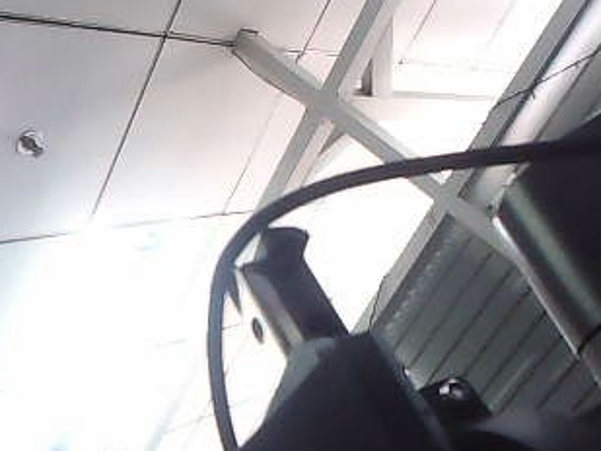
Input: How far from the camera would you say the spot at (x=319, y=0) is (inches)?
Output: Approximately 91.8 inches.
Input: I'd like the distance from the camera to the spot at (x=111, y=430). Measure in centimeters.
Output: Approximately 298.7 centimeters.
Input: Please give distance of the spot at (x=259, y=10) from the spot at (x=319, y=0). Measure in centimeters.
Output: Approximately 21.8 centimeters.
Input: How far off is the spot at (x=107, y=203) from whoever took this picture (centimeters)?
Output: Approximately 220.7 centimeters.
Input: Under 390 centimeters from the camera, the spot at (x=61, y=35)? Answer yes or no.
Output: Yes.
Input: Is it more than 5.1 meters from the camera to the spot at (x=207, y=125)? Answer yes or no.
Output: No.
